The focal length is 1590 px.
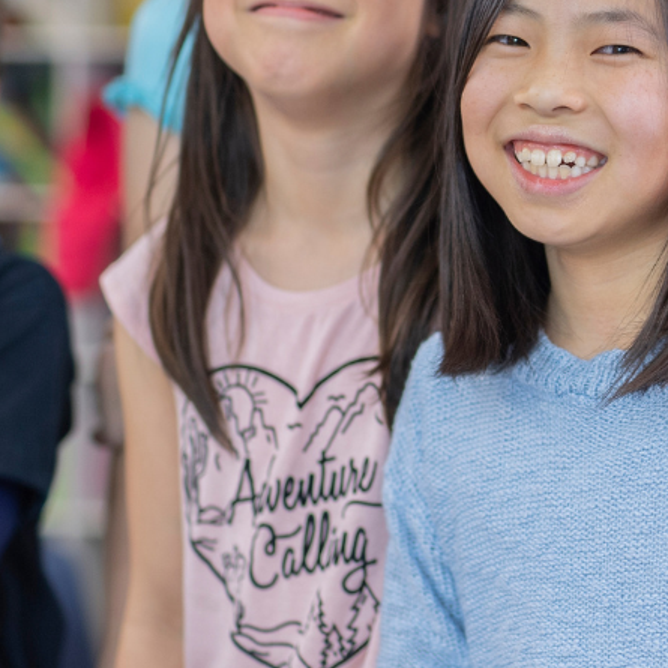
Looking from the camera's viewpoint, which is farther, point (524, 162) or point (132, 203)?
point (132, 203)

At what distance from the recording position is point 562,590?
103cm

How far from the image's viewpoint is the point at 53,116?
4.20 metres

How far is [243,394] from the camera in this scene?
130 centimetres

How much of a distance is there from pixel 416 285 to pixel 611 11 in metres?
0.31

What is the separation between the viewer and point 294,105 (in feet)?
4.12

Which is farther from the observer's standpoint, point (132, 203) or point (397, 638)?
point (132, 203)

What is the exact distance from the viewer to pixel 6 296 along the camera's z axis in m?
1.46

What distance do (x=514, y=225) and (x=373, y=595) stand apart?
324mm

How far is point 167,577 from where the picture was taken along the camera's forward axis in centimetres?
136

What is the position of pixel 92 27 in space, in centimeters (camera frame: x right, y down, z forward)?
(-64, -81, 414)

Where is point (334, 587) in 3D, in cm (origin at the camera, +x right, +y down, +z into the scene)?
(0, 20, 124)

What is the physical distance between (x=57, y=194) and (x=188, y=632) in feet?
9.57

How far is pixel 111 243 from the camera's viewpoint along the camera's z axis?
286 centimetres

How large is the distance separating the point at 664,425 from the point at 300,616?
0.38 metres

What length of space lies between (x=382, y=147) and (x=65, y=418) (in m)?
0.40

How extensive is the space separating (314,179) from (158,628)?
408mm

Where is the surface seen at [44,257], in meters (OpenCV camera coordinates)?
(-0.77, -0.20, 4.16)

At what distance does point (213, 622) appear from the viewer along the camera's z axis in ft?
4.29

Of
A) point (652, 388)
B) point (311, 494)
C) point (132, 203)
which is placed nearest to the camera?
point (652, 388)

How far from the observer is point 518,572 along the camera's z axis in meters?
1.05

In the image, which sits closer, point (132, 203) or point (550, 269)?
point (550, 269)

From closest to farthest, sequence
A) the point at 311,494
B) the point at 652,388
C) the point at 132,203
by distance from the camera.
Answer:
the point at 652,388 → the point at 311,494 → the point at 132,203
